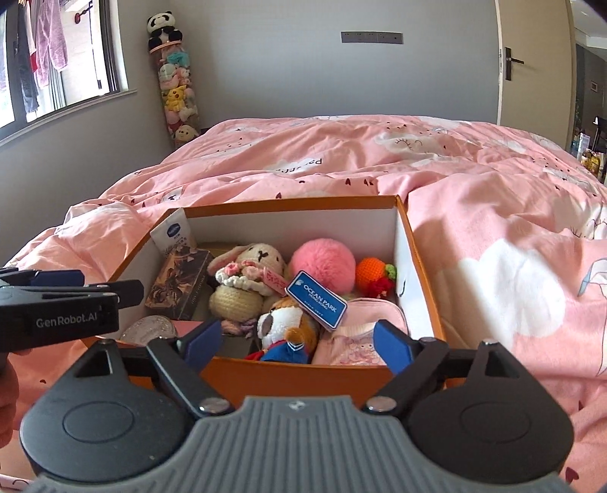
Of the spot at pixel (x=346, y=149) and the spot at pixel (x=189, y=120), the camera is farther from the spot at pixel (x=189, y=120).
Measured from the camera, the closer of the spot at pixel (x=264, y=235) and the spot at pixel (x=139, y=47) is the spot at pixel (x=264, y=235).
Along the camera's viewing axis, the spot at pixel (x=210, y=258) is 32 centimetres out.
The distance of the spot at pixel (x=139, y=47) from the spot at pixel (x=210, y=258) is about 221 centimetres.
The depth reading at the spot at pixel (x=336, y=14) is 144 centimetres.
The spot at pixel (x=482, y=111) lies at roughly 155 centimetres from the camera.
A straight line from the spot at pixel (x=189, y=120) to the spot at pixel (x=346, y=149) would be 177 centimetres long.
